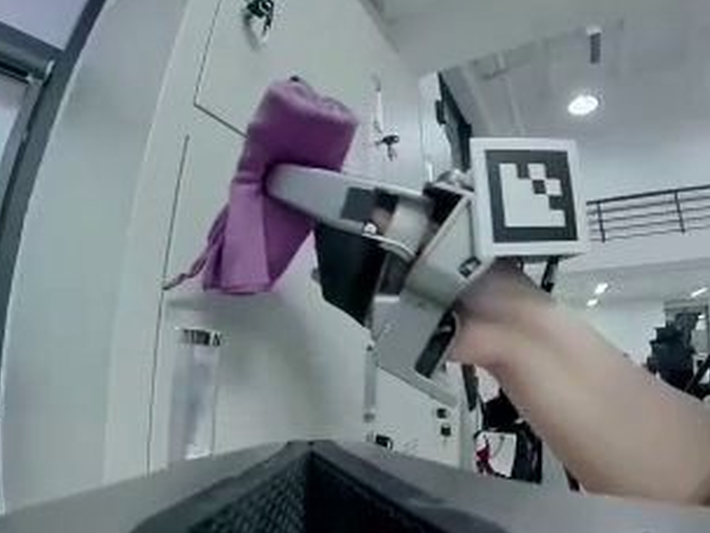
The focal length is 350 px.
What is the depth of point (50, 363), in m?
0.283
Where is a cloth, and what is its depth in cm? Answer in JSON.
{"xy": [297, 125], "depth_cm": 20.4}
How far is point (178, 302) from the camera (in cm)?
24.7
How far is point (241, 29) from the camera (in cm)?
32.3
